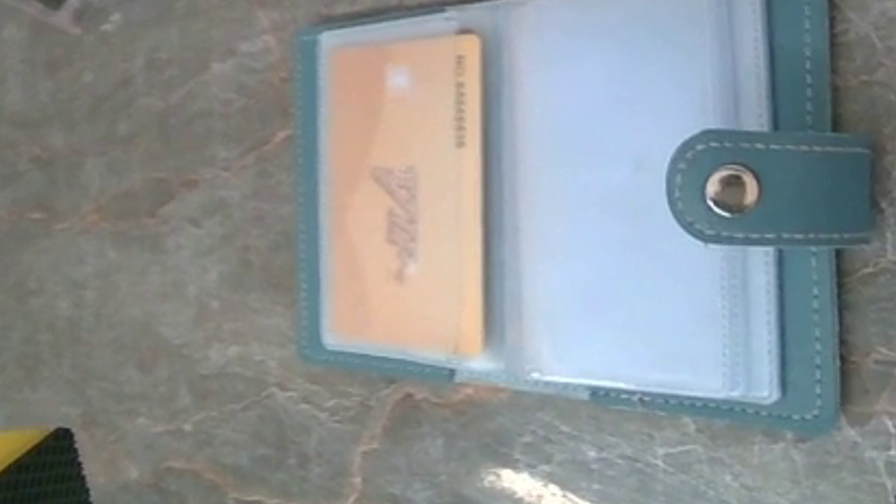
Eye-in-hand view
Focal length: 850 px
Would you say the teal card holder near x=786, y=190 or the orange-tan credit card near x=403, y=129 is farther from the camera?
The orange-tan credit card, I'd say.
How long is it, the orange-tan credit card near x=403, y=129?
Estimated 0.086 m.
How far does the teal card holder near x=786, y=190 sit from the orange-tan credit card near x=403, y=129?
Around 0.111 m.
